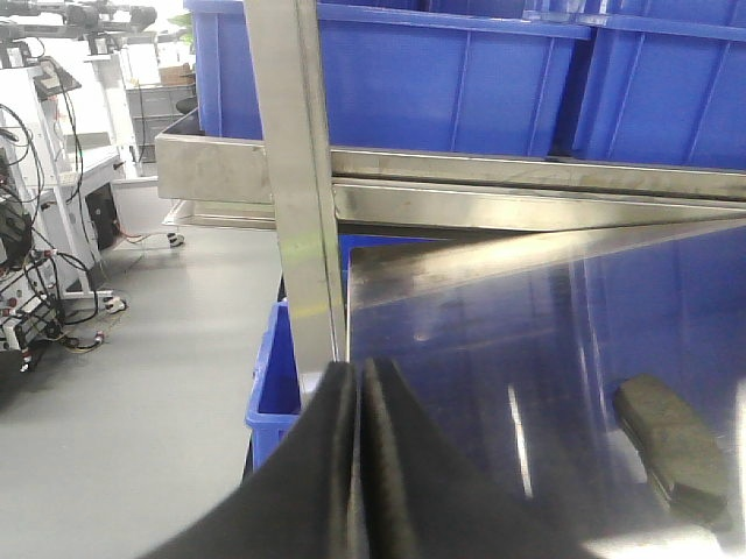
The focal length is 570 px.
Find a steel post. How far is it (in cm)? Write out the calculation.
Pixel: (296, 175)
Endpoints: (271, 192), (332, 185)
Size in the image = √((332 − 271)² + (192 − 185)²) = 61 px
True size ≈ 6.2 cm
Depth = focal length × true size / size in the image = 570 × 6.2 / 61 = 57.9 cm
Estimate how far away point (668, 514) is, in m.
0.272
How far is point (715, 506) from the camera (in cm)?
27.1
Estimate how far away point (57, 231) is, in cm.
203.8
